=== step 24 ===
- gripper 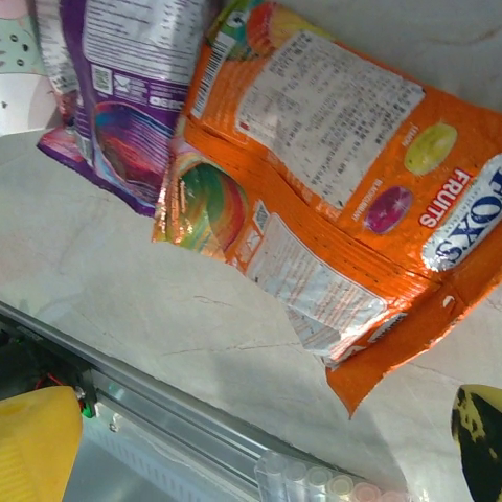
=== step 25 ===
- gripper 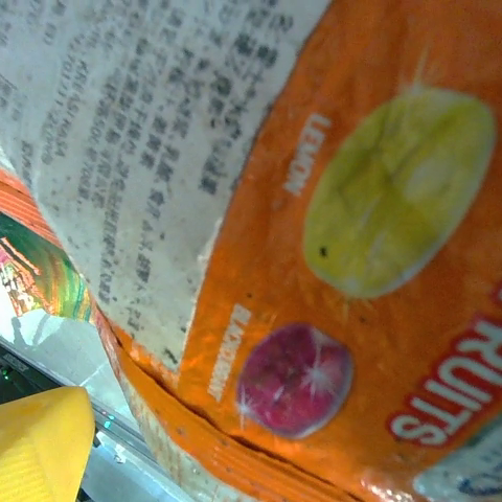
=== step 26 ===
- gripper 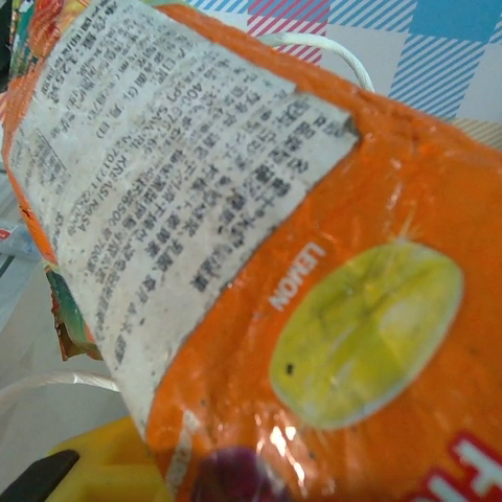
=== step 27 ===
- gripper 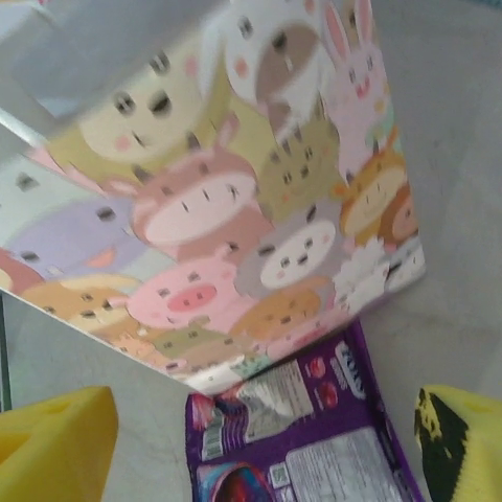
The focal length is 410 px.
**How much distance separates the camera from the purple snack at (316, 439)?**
27.1 centimeters.

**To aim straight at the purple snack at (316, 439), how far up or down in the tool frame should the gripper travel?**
Down by 15.9 centimeters.

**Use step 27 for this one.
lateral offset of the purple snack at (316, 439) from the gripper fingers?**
Right by 3.6 centimeters.

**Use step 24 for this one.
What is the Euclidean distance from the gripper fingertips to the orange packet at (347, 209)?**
7.8 centimeters.

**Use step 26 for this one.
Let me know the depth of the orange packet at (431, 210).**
5.1 centimeters.

